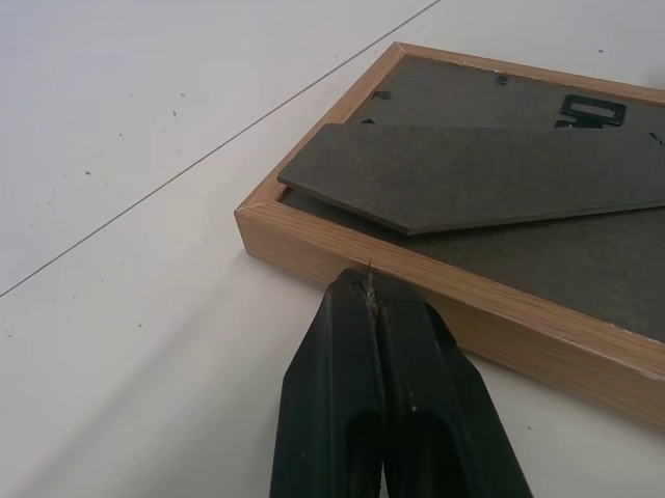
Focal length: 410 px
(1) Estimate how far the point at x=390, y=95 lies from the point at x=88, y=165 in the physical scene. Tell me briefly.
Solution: Best guess: 12.8cm.
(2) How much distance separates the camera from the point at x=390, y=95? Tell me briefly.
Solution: Estimated at 15.9cm.
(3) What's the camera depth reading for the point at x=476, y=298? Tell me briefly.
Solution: Approximately 9.3cm.
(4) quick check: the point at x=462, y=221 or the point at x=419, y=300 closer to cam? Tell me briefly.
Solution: The point at x=419, y=300 is in front.
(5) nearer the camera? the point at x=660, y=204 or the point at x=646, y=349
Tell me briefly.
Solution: It looks like the point at x=646, y=349 is nearer.
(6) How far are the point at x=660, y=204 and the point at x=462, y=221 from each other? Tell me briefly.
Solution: It's about 5.9cm.
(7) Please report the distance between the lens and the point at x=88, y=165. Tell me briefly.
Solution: That's 17.2cm.
